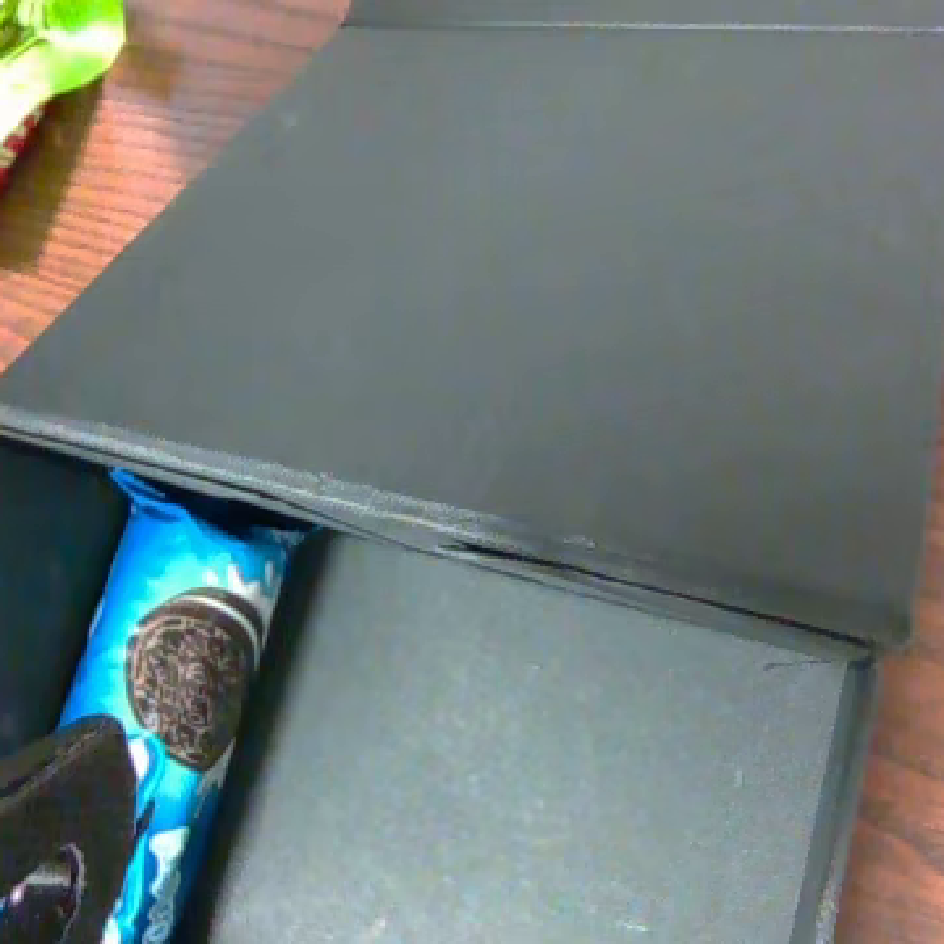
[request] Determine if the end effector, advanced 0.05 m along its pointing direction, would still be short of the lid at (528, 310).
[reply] yes
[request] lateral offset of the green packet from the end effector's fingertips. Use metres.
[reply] 0.185 left
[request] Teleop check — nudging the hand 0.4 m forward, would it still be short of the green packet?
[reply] no
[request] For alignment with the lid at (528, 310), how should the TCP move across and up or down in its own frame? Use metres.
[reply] 0.002 left, 0.024 up
